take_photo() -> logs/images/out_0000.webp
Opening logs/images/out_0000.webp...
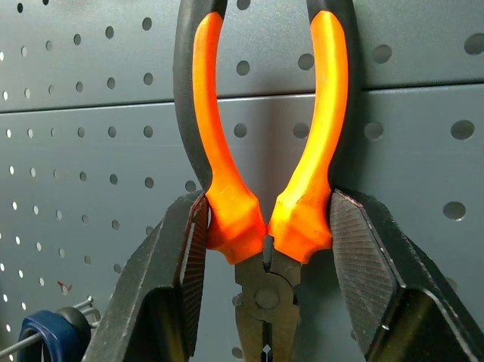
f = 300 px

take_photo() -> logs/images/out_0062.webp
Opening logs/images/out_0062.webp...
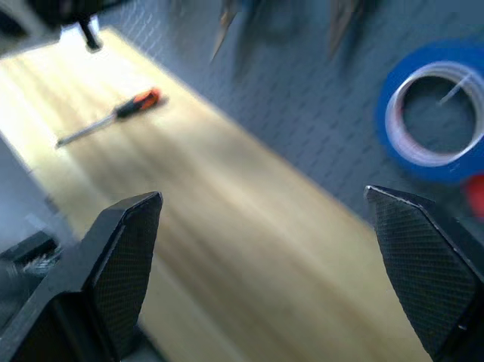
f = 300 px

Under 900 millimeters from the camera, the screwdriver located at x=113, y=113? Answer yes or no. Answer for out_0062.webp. Yes
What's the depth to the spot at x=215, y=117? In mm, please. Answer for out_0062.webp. 520 millimeters
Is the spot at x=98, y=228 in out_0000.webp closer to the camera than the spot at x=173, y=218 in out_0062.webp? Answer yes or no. Yes
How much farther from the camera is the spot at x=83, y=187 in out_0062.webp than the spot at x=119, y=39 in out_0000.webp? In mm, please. 258 millimeters
